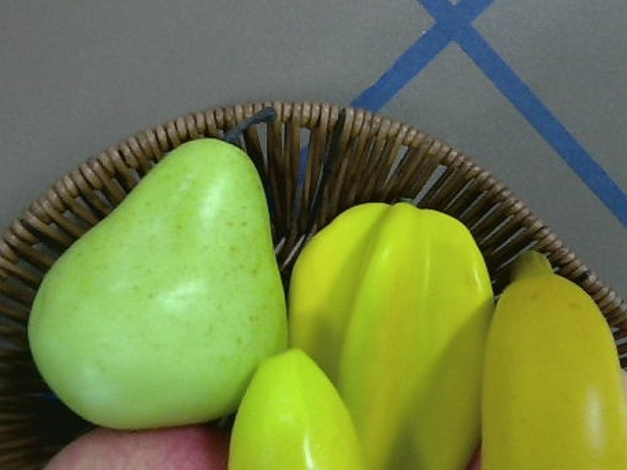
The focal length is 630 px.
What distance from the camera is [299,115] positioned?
0.211 metres

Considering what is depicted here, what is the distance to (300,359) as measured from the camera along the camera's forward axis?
165mm

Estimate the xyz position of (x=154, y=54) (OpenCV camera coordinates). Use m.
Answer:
(-0.062, -0.070, 0.247)

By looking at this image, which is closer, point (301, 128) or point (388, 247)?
point (388, 247)

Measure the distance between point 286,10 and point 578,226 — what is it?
0.496 feet

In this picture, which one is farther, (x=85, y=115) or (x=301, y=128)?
(x=85, y=115)

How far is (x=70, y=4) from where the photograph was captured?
0.802ft

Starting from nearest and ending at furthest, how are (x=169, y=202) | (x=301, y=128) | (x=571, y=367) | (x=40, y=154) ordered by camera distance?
(x=571, y=367), (x=169, y=202), (x=301, y=128), (x=40, y=154)

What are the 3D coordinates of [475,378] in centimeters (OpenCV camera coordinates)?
(4.6, 4.1, 17.8)

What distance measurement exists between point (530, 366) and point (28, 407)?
15.9 centimetres

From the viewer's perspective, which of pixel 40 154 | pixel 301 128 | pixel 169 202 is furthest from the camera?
pixel 40 154

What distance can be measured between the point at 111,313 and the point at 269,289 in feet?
0.142

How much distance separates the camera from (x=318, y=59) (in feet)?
0.837

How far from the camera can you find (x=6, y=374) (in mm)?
205

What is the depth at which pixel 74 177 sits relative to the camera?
20.1 centimetres

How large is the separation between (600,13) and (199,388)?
0.231 meters

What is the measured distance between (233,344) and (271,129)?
7.7 centimetres

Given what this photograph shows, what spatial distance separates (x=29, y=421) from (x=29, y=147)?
100mm

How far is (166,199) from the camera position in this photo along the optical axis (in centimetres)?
17.9

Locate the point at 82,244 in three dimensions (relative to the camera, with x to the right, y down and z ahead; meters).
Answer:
(-0.065, 0.003, 0.180)

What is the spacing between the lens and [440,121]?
10.25 inches

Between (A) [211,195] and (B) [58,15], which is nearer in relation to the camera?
(A) [211,195]

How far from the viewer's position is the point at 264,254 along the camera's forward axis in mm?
185
